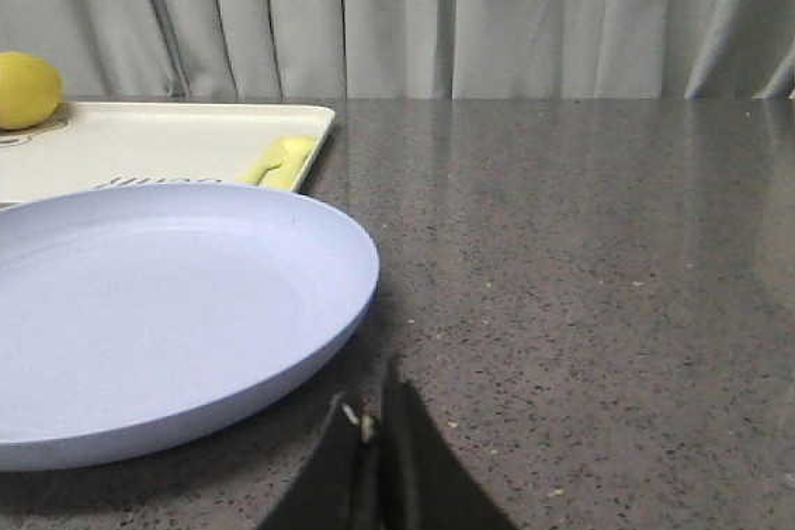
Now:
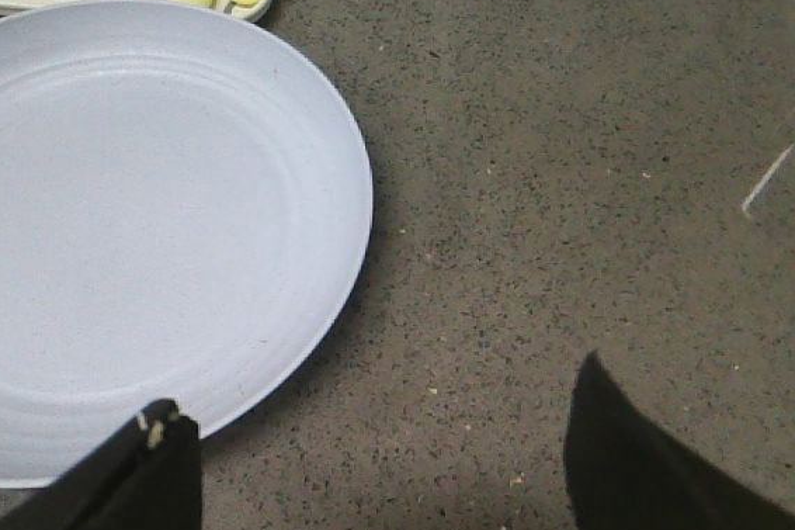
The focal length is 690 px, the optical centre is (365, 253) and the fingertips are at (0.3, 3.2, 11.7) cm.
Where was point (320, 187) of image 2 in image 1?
[332, 287]
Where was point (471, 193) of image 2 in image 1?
[474, 298]
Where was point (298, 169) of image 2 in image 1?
[312, 281]
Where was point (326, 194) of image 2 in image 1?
[337, 289]
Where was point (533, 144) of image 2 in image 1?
[526, 270]
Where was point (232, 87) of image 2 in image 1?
[256, 240]
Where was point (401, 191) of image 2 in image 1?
[407, 299]
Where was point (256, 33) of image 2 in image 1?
[278, 194]
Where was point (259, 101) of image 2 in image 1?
[279, 246]
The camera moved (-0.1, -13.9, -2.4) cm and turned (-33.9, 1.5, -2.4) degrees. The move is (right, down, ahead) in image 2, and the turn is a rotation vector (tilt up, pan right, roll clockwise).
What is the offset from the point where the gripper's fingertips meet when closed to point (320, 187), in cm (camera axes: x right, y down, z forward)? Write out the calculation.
In image 1: (332, 287)
Lens distortion: small
Without the rotation = (332, 287) rotated by (33.9, -1.5, 2.4) degrees = (314, -165)
Shift in y = -165 - 187 = -352 px
Pixels from centre = -165 - 253 = -418 px
Depth = (focal length * move down - pixels from centre * move ahead) / shift = (690 * (-13.9) - (-418) * (-2.4)) / (-352) = (-9591 - 1003.2) / (-352) = -10594.2 / (-352) = 30.1 cm
Right of the camera = (x - centre x) * depth / focal length = (320 - 365) * 30.1 / 690 = -2.0 cm
Down from the camera = (y - centre y) * depth / focal length = (187 - 253) * 30.1 / 690 = -2.9 cm
Offset = (right, down, depth) - fingertips = (-2.0, -2.9, 30.1) - (0.3, 3.2, 11.7) = (-2.3, -6.1, 18.4) cm
Would the fingertips close on that exact spot? no
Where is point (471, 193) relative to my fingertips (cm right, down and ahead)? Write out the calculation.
In image 1: (474, 298)
Lens distortion: small
Without the rotation = (474, 298) rotated by (33.9, -1.5, 2.4) degrees = (477, -142)
Shift in y = -142 - 193 = -335 px
Pixels from centre = -142 - 253 = -395 px
Depth = (focal length * move down - pixels from centre * move ahead) / shift = (690 * (-13.9) - (-395) * (-2.4)) / (-335) = (-9591 - 948) / (-335) = -10539 / (-335) = 31.5 cm
Right of the camera = (x - centre x) * depth / focal length = (471 - 365) * 31.5 / 690 = 4.8 cm
Down from the camera = (y - centre y) * depth / focal length = (193 - 253) * 31.5 / 690 = -2.7 cm
Offset = (right, down, depth) - fingertips = (4.8, -2.7, 31.5) - (0.3, 3.2, 11.7) = (4.5, -5.9, 19.8) cm
Would the fingertips close on that exact spot? no
